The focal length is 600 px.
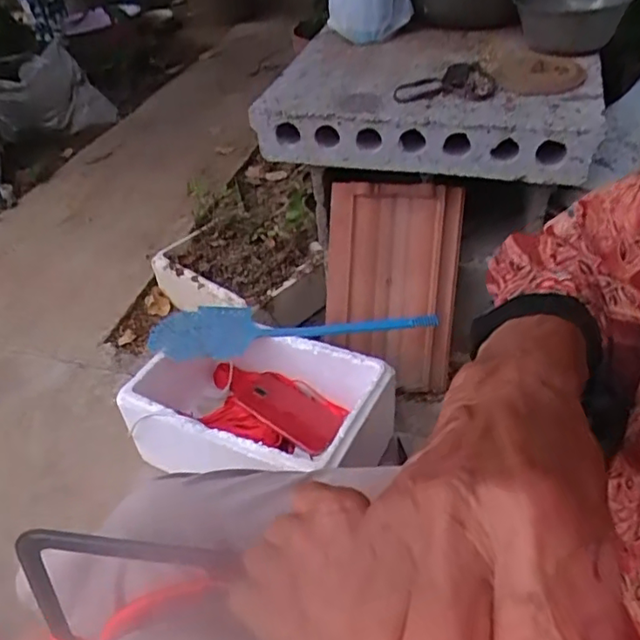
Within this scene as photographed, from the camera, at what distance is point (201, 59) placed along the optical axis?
228.3cm

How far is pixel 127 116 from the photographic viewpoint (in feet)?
6.82

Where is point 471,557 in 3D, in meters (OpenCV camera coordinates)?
(0.042, 0.067, 0.167)

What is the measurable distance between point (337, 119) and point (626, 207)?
567 mm

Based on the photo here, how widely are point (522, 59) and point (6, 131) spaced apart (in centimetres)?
192.1

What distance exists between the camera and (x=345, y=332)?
0.94 metres

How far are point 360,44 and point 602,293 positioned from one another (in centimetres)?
82.6

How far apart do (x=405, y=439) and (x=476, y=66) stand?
0.59 meters

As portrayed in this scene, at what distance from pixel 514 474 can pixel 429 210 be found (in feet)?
2.63

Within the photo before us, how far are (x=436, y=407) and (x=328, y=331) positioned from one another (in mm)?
232

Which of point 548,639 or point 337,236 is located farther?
point 337,236

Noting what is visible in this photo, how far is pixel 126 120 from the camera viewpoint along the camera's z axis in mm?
2031

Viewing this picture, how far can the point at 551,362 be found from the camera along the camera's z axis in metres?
0.25

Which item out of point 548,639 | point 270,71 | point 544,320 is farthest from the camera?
point 270,71

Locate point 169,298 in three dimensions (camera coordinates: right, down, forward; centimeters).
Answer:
(-32.4, -4.6, 128.6)

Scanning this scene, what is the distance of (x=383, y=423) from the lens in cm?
93.1

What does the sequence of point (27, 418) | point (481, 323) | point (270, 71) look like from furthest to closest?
point (270, 71)
point (27, 418)
point (481, 323)

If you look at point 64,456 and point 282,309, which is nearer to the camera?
point 64,456

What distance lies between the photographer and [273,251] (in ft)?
3.95

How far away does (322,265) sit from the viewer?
45.34 inches

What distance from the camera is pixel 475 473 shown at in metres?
0.18

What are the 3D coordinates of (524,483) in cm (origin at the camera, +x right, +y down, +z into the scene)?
(5.9, 4.7, 17.2)

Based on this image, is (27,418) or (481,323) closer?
(481,323)
